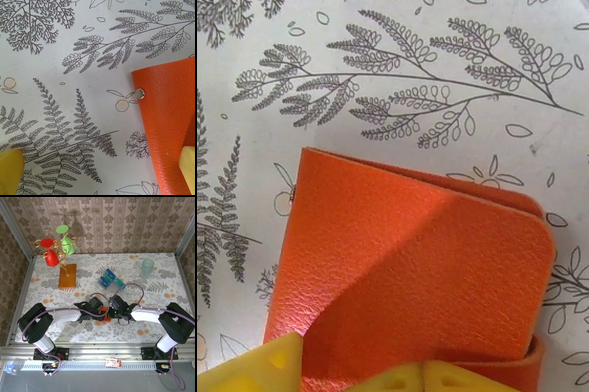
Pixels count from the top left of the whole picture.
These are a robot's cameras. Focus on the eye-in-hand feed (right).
1. how far ahead of the gripper tips is the card holder at (415, 272) along its axis
0.6 inches
